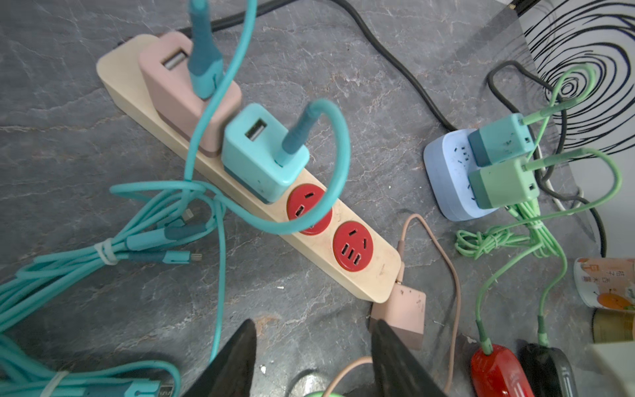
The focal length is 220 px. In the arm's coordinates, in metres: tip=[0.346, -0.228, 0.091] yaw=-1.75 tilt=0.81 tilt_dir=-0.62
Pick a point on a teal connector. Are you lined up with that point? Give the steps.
Teal connector: pixel (153, 239)
Spot straight below the gripper: (270, 297)
Offset right in the image ≈ -0.075 m
Offset up in the image ≈ 0.038 m
Image right, in the arm's axes = (cos(yaw), sin(yaw)) = (cos(-1.75), sin(-1.75)) = (-0.178, -0.984)
Image up, in the arm's axes = (-sin(yaw), cos(yaw)) = (0.984, -0.178)
Move = offset right × image right + offset up × image up = -0.075 × (-0.178, -0.984) + 0.038 × (0.984, -0.178) = (0.051, 0.067) m
New position = tip + move = (0.346, -0.228) + (0.051, 0.067) = (0.397, -0.161) m
Distance to move = √(0.051² + 0.067²) = 0.084 m
Lined up (within 0.02 m)? 0.084 ≥ 0.02, so no
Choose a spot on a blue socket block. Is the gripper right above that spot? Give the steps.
Blue socket block: pixel (254, 133)
Spot straight below the gripper: (270, 297)
Offset right in the image ≈ -0.029 m
Offset up in the image ≈ 0.083 m
Image right, in the arm's axes = (cos(yaw), sin(yaw)) = (cos(-1.75), sin(-1.75)) = (-0.178, -0.984)
Image up, in the arm's axes = (-sin(yaw), cos(yaw)) = (0.984, -0.178)
Move = offset right × image right + offset up × image up = -0.029 × (-0.178, -0.984) + 0.083 × (0.984, -0.178) = (0.087, 0.014) m
New position = tip + move = (0.346, -0.228) + (0.087, 0.014) = (0.433, -0.214) m
Distance to move = √(0.087² + 0.014²) = 0.088 m
Lined up (within 0.02 m)? 0.088 ≥ 0.02, so no
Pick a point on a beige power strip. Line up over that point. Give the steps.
Beige power strip: pixel (369, 283)
Spot straight below the gripper: (270, 297)
Offset right in the image ≈ 0.073 m
Offset up in the image ≈ 0.009 m
Image right, in the arm's axes = (cos(yaw), sin(yaw)) = (cos(-1.75), sin(-1.75)) = (-0.178, -0.984)
Image up, in the arm's axes = (-sin(yaw), cos(yaw)) = (0.984, -0.178)
Move = offset right × image right + offset up × image up = 0.073 × (-0.178, -0.984) + 0.009 × (0.984, -0.178) = (-0.004, -0.073) m
New position = tip + move = (0.346, -0.228) + (-0.004, -0.073) = (0.342, -0.301) m
Distance to move = √((-0.004)² + (-0.073)²) = 0.073 m
Already lined up (within 0.02 m)? 0.073 ≥ 0.02, so no
